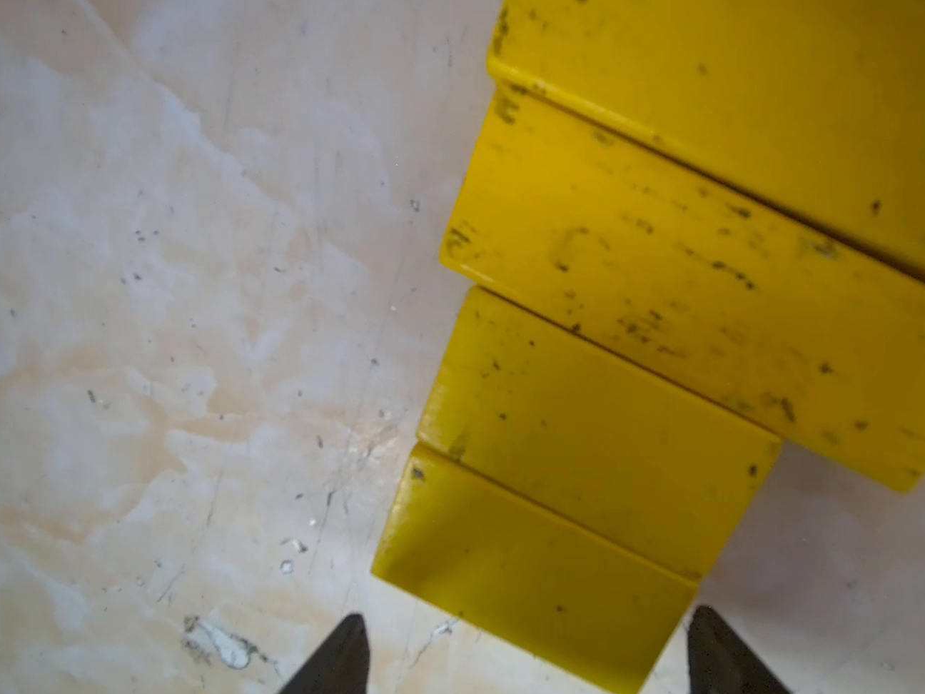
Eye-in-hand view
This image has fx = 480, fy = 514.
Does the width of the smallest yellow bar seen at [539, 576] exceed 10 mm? Yes
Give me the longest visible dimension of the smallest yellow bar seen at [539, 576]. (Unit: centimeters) It's 5.9 cm long.
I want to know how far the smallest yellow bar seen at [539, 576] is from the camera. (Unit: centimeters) Looks like 9.5 cm.
